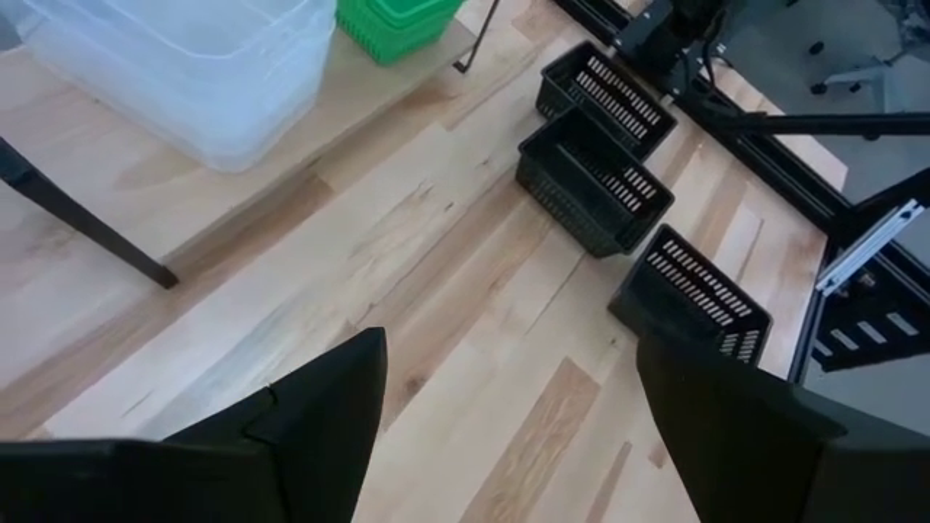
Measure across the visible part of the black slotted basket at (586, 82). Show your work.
True span ≈ 16.1 cm
Edge pixels: (550, 64), (651, 150)
Apparent span = √((651 - 550)² + (150 - 64)²) = 133 px
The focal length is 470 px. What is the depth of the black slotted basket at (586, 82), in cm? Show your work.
Distance = focal length · true span / apparent span = 470 · 16.1 / 133 = 56.9 cm
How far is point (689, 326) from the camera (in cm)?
52.7
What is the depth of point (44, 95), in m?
0.343
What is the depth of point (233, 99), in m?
0.314
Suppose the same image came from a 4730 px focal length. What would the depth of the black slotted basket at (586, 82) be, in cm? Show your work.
Distance = focal length · true span / apparent span = 4730 · 16.1 / 133 = 572.6 cm
